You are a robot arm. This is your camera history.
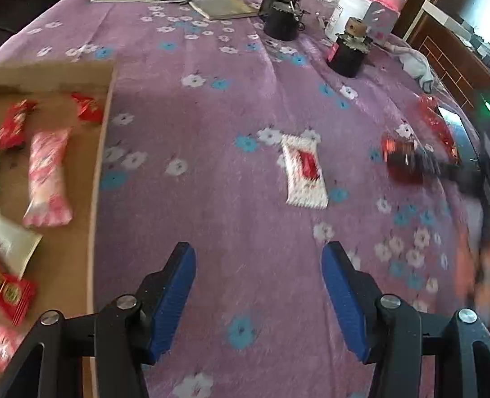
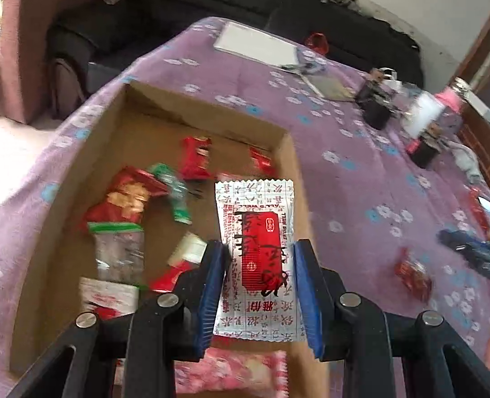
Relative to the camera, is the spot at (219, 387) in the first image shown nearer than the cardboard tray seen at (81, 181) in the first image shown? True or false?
true
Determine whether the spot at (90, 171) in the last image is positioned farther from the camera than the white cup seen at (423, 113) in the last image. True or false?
false
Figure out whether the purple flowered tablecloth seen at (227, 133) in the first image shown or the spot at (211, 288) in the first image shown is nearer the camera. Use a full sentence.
Of the spot at (211, 288) in the first image shown and the purple flowered tablecloth seen at (227, 133) in the first image shown, the shallower in depth is the spot at (211, 288) in the first image shown.
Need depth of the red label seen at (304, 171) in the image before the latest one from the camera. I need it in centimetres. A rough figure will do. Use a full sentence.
Relative to the camera, the red label seen at (304, 171) in the image before the latest one sits at a depth of 27 centimetres.
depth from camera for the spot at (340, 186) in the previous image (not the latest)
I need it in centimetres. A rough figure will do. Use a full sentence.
From the lens, the spot at (340, 186) in the previous image (not the latest) is about 27 centimetres away.
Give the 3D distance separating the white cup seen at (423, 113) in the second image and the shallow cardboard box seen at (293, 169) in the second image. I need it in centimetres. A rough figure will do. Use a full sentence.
The distance from the white cup seen at (423, 113) in the second image to the shallow cardboard box seen at (293, 169) in the second image is 45 centimetres.
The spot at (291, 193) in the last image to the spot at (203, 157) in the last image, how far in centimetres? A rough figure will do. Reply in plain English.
Straight-line distance, the spot at (291, 193) in the last image to the spot at (203, 157) in the last image: 16 centimetres.
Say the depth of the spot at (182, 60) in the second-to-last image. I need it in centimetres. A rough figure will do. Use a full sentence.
From where the picture was taken, the spot at (182, 60) in the second-to-last image is about 31 centimetres away.
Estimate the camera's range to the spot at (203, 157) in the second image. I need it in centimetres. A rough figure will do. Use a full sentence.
Looking through the camera, the spot at (203, 157) in the second image is about 27 centimetres away.
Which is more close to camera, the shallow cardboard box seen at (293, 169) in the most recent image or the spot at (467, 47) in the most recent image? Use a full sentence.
Checking the shallow cardboard box seen at (293, 169) in the most recent image against the spot at (467, 47) in the most recent image, the one with less depth is the shallow cardboard box seen at (293, 169) in the most recent image.
